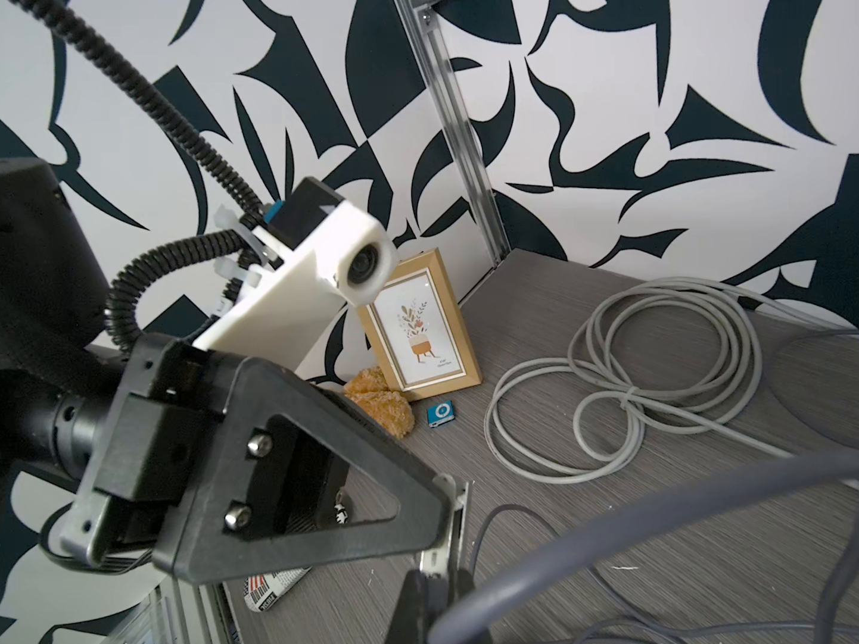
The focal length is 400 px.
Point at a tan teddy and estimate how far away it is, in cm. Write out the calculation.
Position in the image: (385, 405)
Opposite edges: (356, 375), (411, 430)
Span in the image = sqrt((411 - 356)^2 + (430 - 375)^2) = 78 px
True span ≈ 11.8 cm
Depth = focal length * true span / span in the image = 400 * 11.8 / 78 = 60.5 cm
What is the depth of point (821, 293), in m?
0.440
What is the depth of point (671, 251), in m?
0.543
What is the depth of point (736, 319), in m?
0.475
